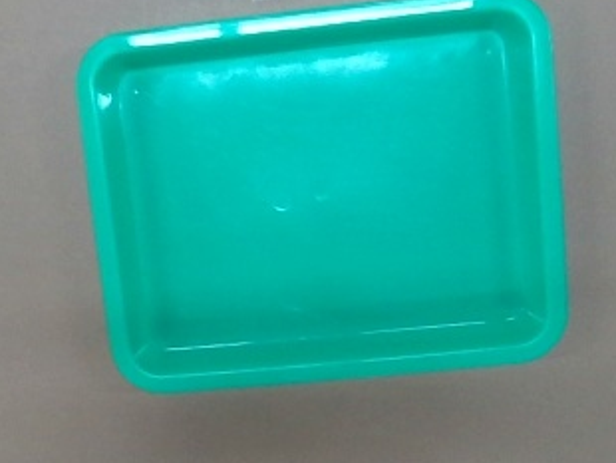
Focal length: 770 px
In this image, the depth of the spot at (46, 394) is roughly 0.608 m.
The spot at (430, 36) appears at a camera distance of 0.565 m.
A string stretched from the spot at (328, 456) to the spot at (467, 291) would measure 0.171 m.
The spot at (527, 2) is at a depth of 0.534 m.
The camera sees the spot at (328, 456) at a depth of 0.619 m.
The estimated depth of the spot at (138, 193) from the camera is 0.579 m.
